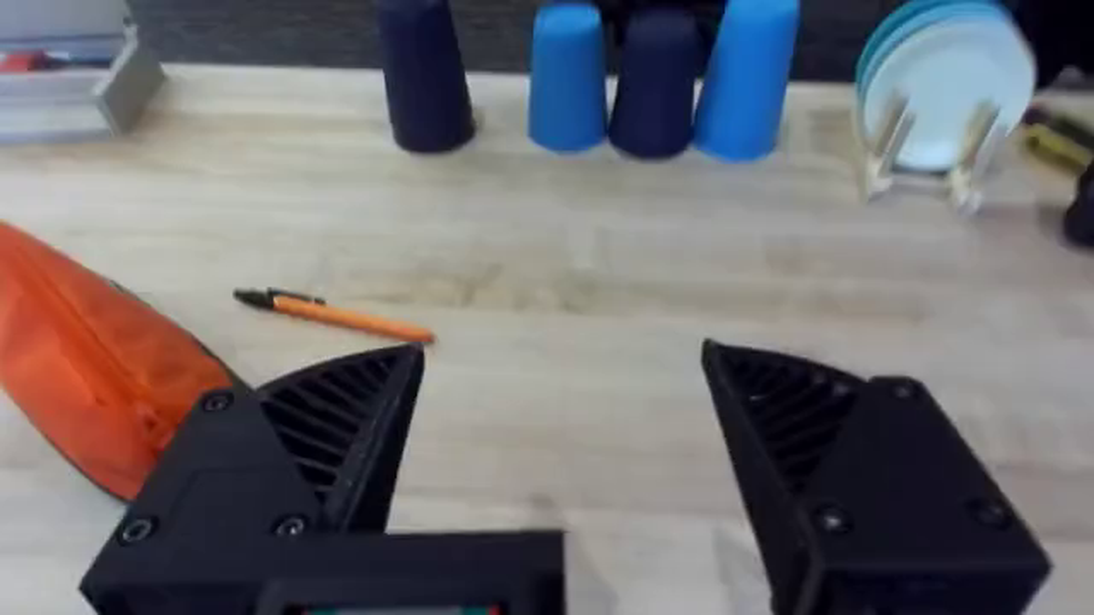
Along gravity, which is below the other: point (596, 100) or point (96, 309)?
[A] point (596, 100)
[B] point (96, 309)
[A]
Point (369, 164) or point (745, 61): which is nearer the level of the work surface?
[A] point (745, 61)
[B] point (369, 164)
[B]
